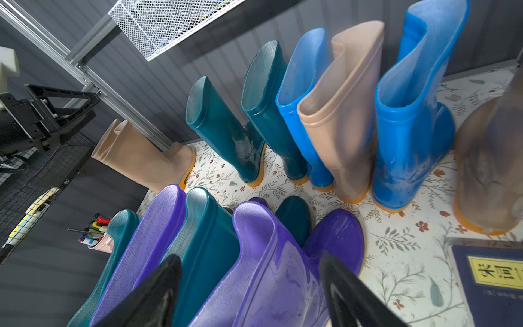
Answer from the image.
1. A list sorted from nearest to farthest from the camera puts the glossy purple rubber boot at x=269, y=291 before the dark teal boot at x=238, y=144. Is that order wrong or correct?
correct
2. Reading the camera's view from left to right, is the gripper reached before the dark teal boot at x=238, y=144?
no
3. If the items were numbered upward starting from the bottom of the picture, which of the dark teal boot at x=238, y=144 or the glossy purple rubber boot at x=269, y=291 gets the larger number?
the dark teal boot
